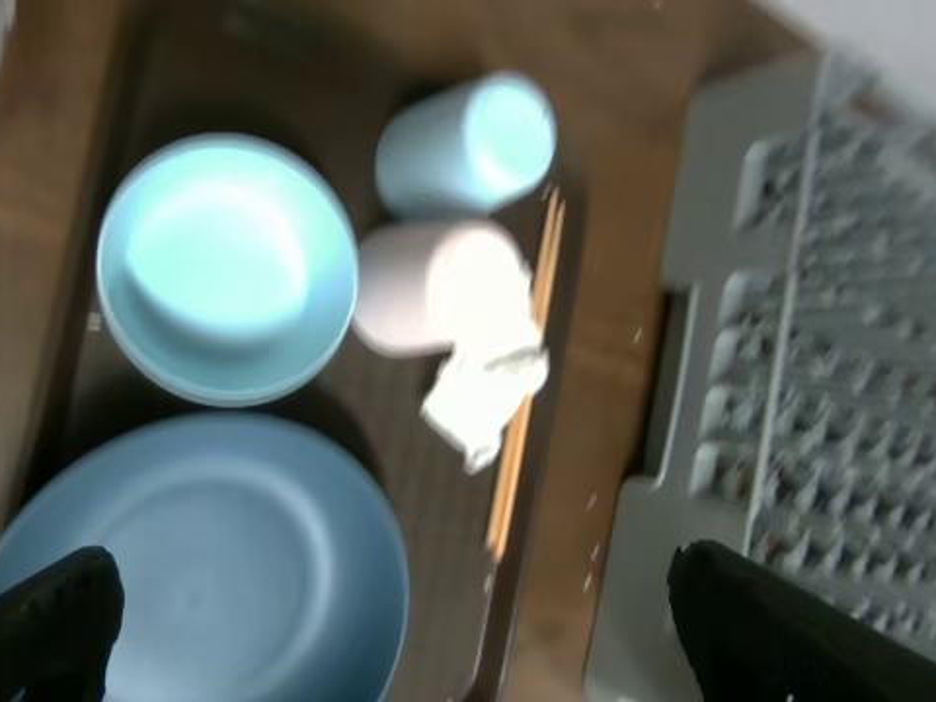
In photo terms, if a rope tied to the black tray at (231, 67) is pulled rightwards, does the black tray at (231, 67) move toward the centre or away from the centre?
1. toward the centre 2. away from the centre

1. toward the centre

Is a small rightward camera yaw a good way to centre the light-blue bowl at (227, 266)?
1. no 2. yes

1. no

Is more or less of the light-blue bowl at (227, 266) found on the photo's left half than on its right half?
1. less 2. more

2. more

